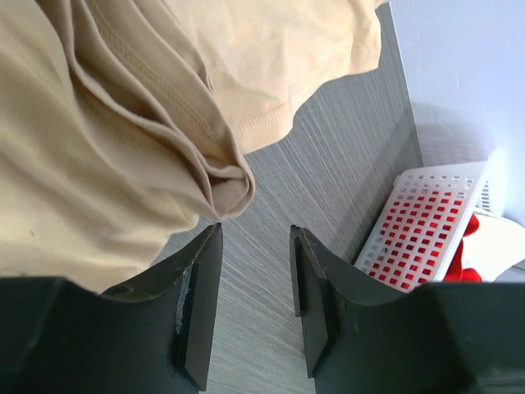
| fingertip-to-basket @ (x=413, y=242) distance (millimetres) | 259 |
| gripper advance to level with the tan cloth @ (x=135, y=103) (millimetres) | 32 |
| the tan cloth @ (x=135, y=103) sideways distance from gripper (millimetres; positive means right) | -50 |
